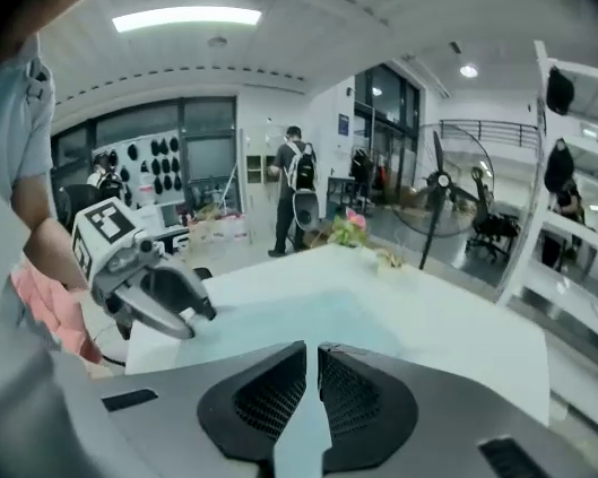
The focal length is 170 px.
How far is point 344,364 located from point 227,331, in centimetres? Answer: Approximately 25.7 cm
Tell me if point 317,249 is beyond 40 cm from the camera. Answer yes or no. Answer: Yes
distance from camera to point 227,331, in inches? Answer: Approximately 10.2 in
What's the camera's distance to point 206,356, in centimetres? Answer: Approximately 21.0 cm
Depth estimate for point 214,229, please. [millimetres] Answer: Approximately 2511 mm
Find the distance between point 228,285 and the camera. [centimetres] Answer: Approximately 39.5 cm
